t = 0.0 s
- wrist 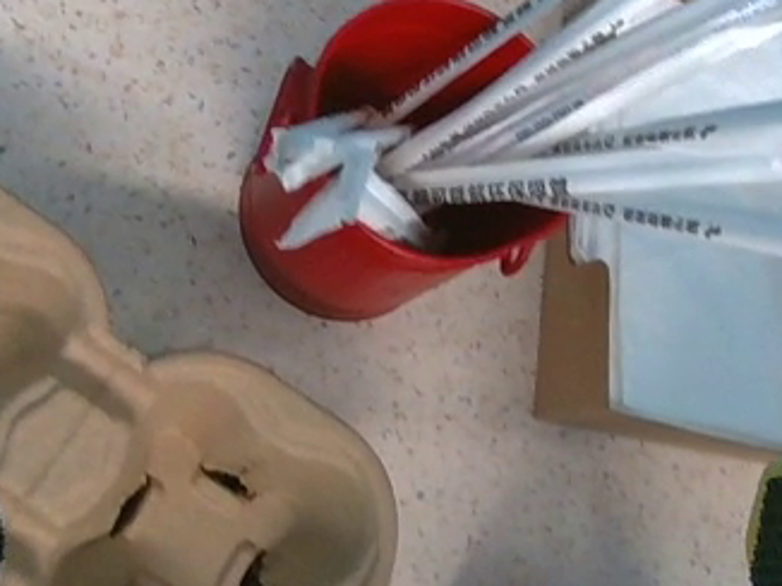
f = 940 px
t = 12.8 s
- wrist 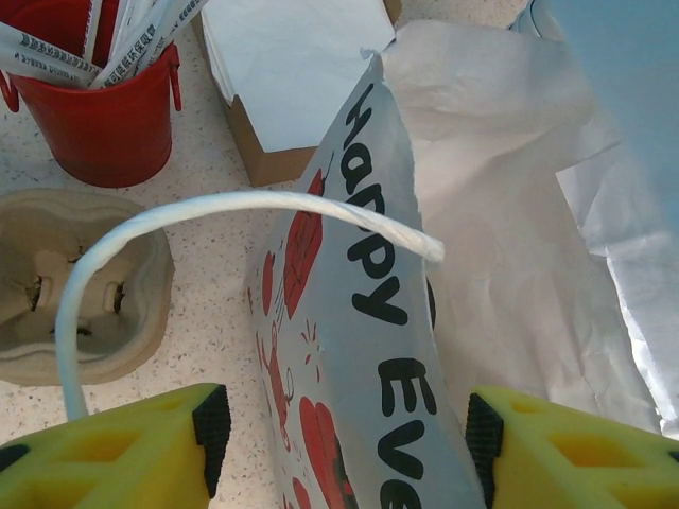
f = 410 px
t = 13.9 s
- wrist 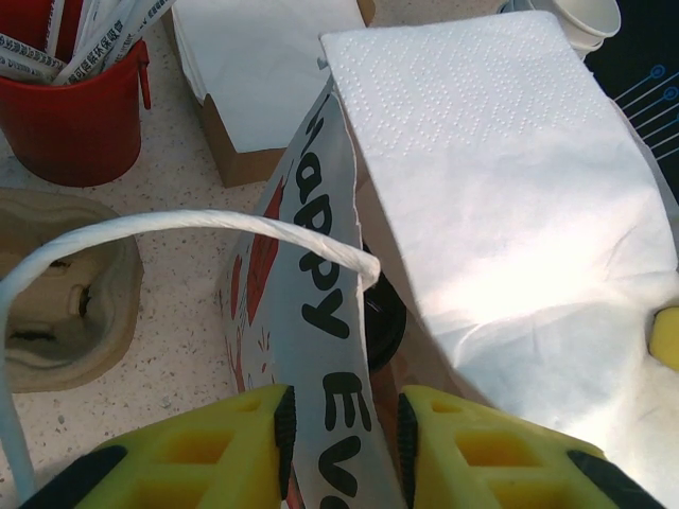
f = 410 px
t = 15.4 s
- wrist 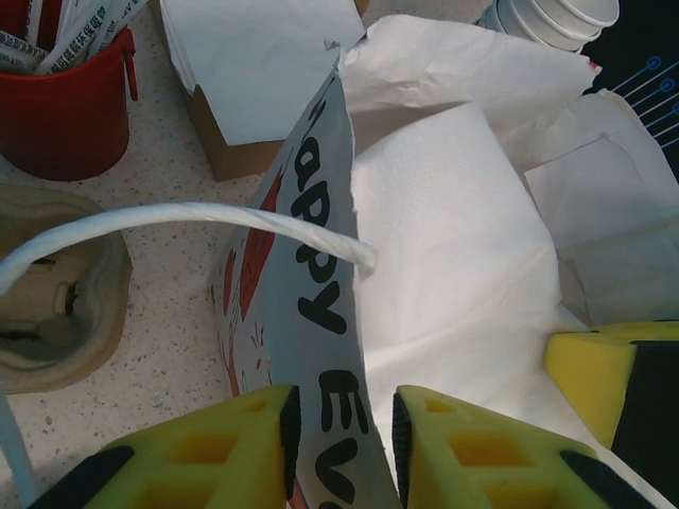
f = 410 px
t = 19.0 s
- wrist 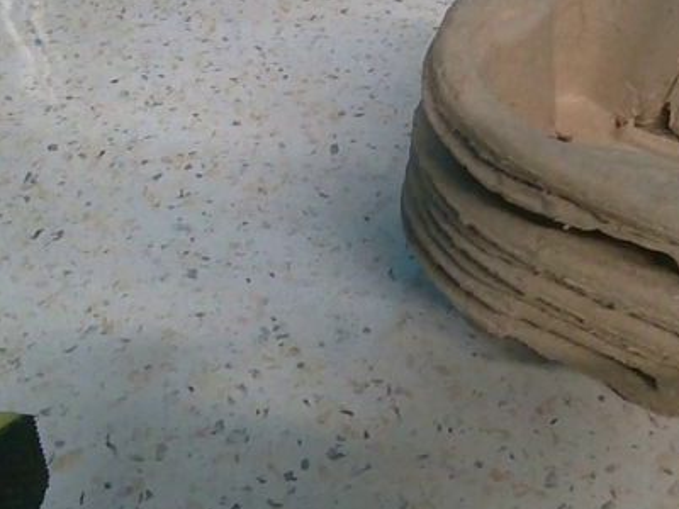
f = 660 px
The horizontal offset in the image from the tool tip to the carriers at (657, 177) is 49 mm to the right.
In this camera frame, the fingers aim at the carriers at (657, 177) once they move up.
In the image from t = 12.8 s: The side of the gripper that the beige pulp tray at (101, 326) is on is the left.
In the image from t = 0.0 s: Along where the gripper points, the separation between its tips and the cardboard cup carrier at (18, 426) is 131 mm.
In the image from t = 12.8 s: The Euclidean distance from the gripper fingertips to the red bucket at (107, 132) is 258 mm.
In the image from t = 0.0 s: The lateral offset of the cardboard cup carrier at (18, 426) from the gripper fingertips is 99 mm to the left.
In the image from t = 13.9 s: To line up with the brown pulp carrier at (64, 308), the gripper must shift left.
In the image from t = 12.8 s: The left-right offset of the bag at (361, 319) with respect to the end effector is 4 mm to the right.
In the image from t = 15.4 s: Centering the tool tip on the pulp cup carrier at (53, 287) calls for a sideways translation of 177 mm to the left.
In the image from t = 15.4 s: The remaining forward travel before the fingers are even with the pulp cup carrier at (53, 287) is 141 mm.
